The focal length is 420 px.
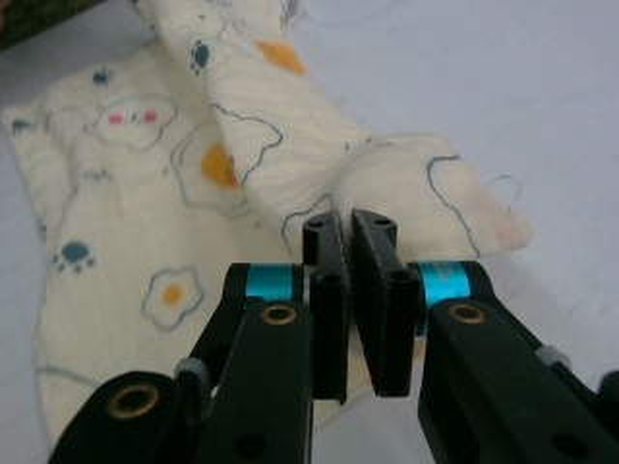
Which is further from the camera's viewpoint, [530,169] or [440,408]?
[530,169]

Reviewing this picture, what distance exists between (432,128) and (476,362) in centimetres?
17.1

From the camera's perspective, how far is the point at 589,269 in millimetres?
158

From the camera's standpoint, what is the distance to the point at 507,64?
0.23m

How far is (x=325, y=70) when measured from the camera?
0.823 feet

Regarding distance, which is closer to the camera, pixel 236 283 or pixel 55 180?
pixel 236 283

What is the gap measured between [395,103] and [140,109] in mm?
158

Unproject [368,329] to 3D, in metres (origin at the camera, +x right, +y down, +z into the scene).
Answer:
(0.012, 0.020, 0.088)

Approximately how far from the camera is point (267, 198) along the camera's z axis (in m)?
0.18

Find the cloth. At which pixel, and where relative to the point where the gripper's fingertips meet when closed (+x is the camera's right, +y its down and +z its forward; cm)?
(393, 190), offset (2.2, -2.1, 3.3)

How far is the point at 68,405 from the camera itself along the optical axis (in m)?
0.16

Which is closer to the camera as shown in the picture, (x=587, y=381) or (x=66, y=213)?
(x=587, y=381)

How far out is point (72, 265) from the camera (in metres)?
0.20

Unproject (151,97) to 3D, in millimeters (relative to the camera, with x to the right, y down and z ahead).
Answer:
(-102, -87, 268)

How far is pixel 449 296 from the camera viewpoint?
81 mm

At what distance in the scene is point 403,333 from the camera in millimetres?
78

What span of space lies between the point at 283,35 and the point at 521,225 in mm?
192

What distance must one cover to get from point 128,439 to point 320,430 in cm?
10.8
